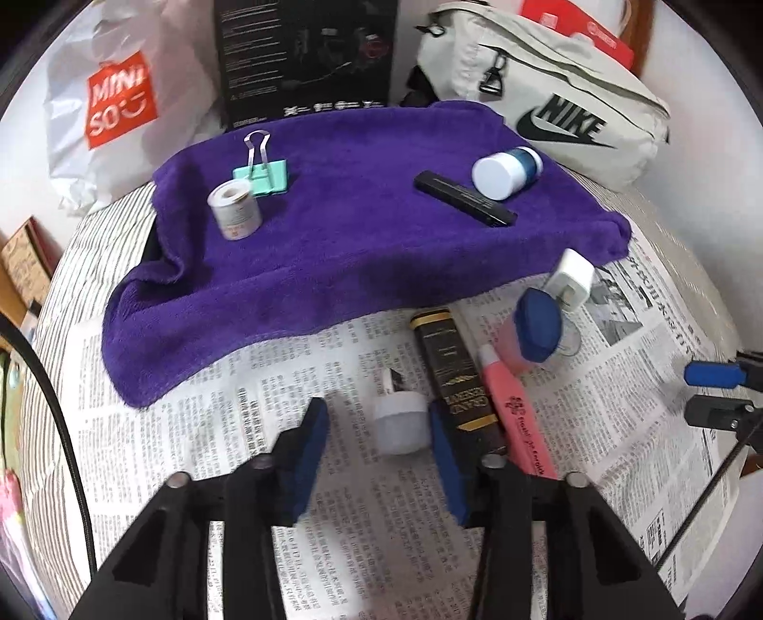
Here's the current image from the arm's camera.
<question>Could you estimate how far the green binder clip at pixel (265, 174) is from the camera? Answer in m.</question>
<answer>0.19 metres.</answer>
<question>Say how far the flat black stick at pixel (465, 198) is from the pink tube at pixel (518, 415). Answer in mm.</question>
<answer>150 millimetres.</answer>
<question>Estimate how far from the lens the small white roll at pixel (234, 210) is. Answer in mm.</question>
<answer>152 millimetres.</answer>
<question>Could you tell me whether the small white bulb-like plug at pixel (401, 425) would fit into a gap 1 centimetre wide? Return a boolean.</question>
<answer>False</answer>
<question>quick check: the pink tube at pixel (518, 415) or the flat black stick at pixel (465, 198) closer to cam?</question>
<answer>The pink tube.</answer>
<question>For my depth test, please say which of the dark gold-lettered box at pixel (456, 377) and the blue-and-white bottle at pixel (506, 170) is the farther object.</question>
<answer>The blue-and-white bottle.</answer>
